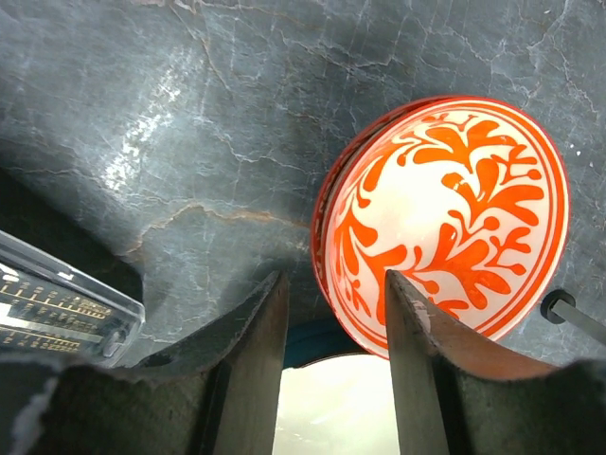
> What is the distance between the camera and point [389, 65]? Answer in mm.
About 205mm.
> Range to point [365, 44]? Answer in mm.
About 200mm.
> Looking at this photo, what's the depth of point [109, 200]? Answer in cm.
About 20.6cm.
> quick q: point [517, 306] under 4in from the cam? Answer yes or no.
No.
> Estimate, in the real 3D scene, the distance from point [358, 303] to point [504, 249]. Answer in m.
About 0.080m.
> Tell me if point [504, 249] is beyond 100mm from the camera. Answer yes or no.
Yes.
